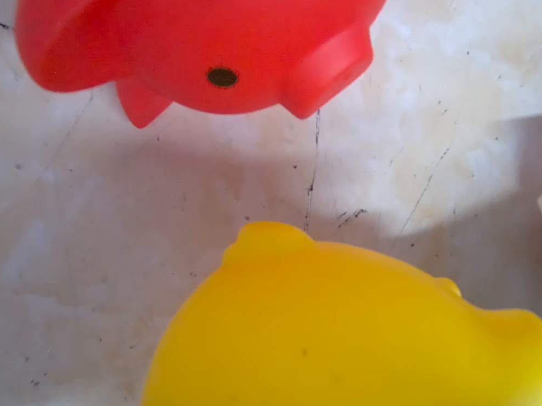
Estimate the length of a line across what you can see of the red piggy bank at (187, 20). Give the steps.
Actual span: about 8.1 cm
Edges: (16, 20), (373, 20)
Span in pixels = 373 - 16 = 357 px
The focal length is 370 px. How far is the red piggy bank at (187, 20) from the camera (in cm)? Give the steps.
Distance from the camera = focal length * actual span / span in pixels = 370 * 8.1 / 357 = 8.4 cm
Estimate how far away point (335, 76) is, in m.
0.10
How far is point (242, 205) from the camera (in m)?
0.16
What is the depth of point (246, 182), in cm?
15.6
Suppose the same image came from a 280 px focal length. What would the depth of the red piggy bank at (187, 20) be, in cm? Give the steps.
Distance from the camera = focal length * actual span / span in pixels = 280 * 8.1 / 357 = 6.4 cm
